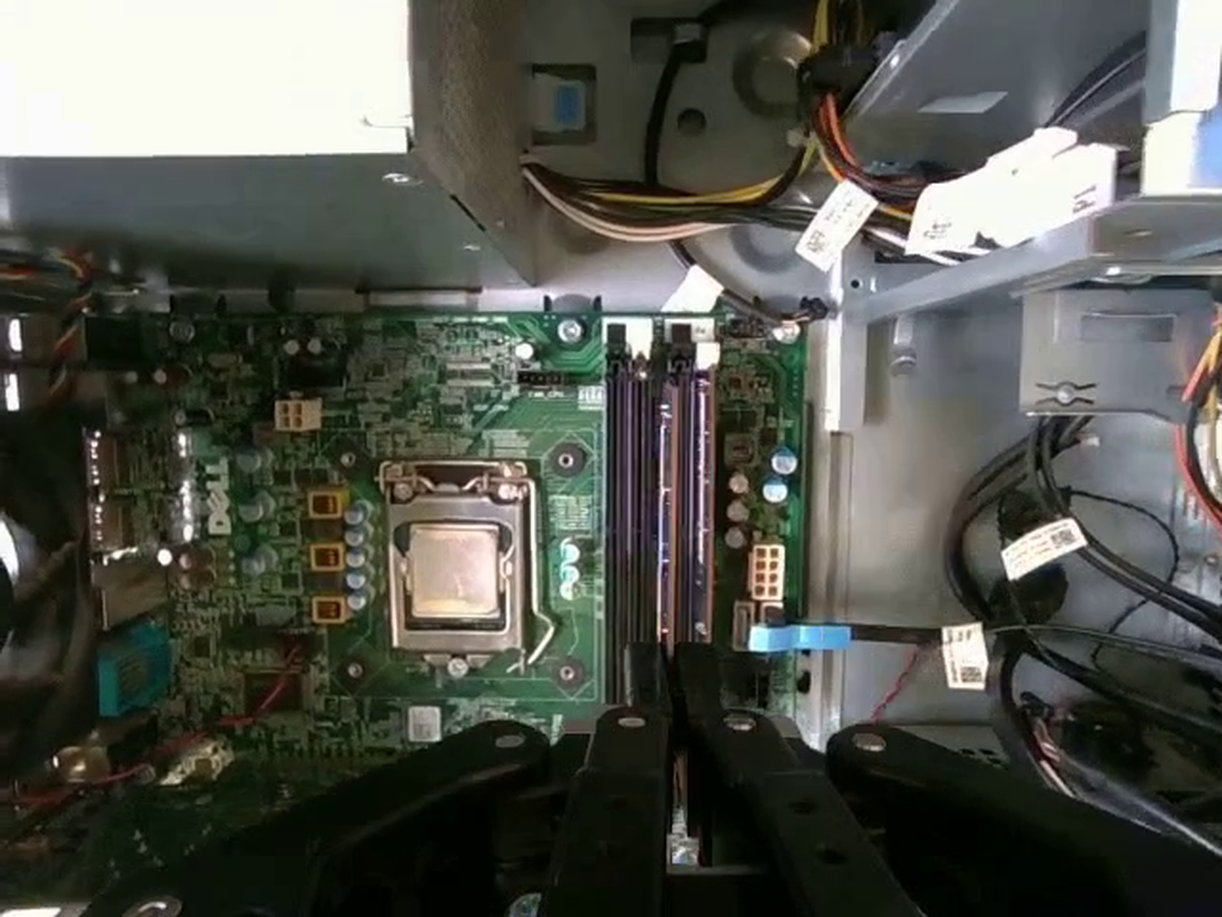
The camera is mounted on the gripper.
Q: For my lab report, what is the width of the processor socket at <464, 516>, in millimetres?
A: about 48 millimeters
Q: At what distance from the camera does the processor socket at <464, 516> appear, in millimetres?
A: about 255 millimeters
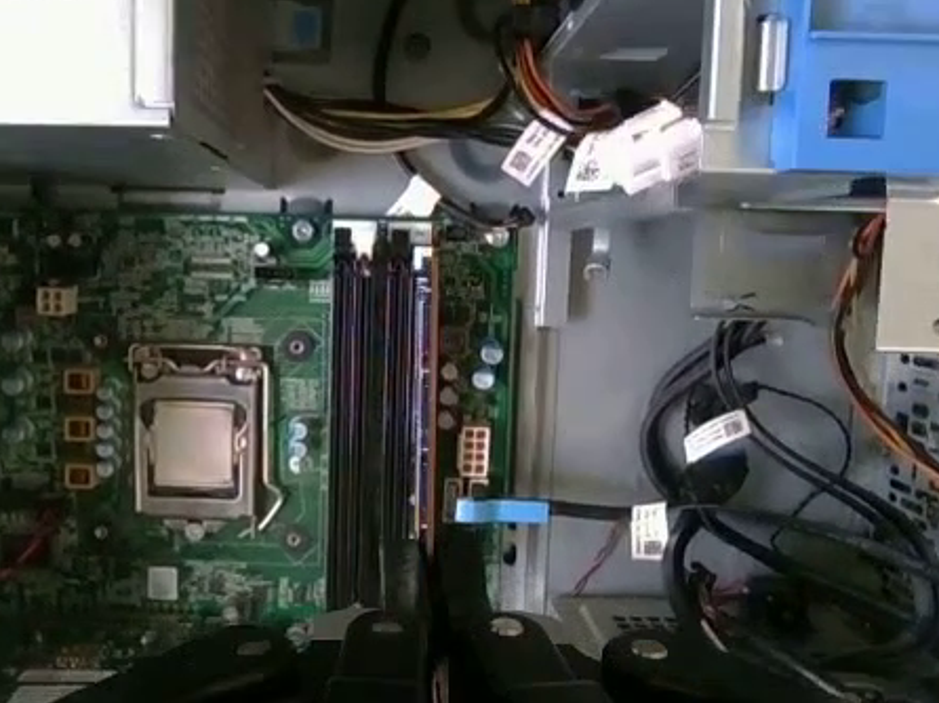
Q: At what distance from the camera does the processor socket at <203, 394> appear, in millimetres?
A: about 313 millimeters
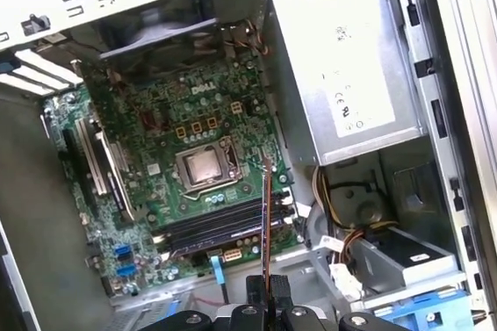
Q: At what distance from the camera does the processor socket appear, in millimetres?
A: about 391 millimeters
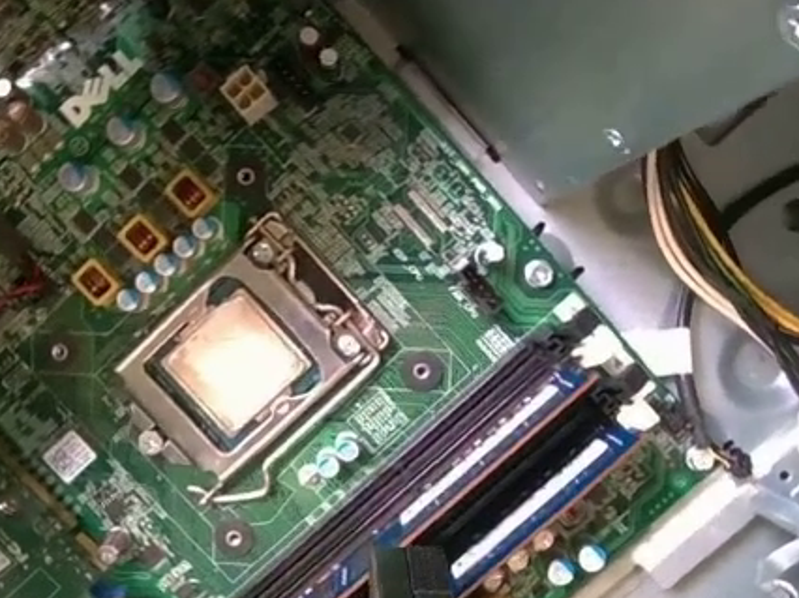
Q: At what distance from the camera does the processor socket at <265, 349> appear, in millimetres?
A: about 211 millimeters
